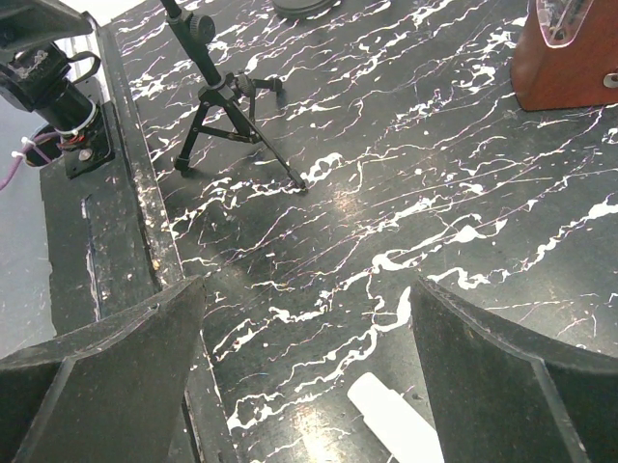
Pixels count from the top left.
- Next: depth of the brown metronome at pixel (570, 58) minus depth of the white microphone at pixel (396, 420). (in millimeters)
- 61 mm
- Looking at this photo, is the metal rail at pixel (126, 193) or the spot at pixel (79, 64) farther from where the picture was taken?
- the spot at pixel (79, 64)
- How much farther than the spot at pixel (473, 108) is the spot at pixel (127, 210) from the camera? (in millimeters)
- 65 mm
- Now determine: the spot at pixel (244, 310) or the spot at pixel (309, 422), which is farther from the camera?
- the spot at pixel (244, 310)
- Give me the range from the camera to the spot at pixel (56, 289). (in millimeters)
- 422 mm
